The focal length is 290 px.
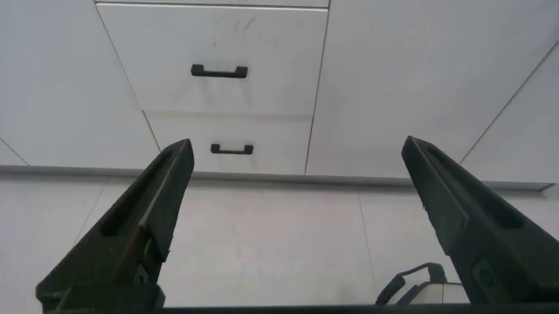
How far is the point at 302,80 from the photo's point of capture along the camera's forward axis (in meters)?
0.547

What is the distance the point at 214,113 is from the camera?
616mm

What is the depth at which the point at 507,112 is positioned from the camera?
595 mm

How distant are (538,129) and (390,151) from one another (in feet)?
1.042

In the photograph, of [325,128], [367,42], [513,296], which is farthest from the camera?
[325,128]

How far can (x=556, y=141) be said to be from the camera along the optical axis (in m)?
0.661

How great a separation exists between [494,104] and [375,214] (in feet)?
1.275

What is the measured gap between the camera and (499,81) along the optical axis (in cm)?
53.7

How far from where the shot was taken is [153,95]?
0.584 metres

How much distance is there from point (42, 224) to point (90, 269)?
0.904 meters

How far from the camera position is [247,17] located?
0.457m

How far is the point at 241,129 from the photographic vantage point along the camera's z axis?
0.651 meters

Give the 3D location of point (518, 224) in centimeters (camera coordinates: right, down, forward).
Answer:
(6.6, 1.8, 7.7)

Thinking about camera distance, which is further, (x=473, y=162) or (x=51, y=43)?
(x=473, y=162)

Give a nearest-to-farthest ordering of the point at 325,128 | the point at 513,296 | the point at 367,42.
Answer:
the point at 513,296, the point at 367,42, the point at 325,128

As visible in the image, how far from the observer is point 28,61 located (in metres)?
0.531

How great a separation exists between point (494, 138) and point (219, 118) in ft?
2.067

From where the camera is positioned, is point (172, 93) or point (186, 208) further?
point (186, 208)

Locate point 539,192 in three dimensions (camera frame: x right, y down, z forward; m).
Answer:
(0.799, 0.099, 0.866)

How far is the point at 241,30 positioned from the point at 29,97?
0.485 metres

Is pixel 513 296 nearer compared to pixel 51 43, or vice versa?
pixel 513 296

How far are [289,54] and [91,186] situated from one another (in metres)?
0.696

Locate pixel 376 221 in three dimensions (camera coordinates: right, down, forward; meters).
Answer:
(0.272, 0.171, 0.789)
